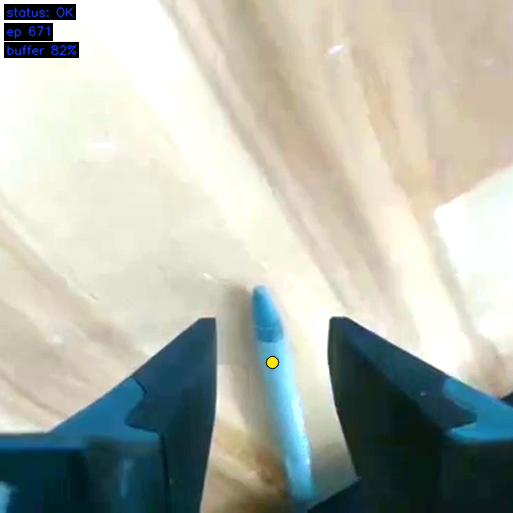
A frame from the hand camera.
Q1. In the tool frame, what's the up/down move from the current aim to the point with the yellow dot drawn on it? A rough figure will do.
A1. down 2 cm

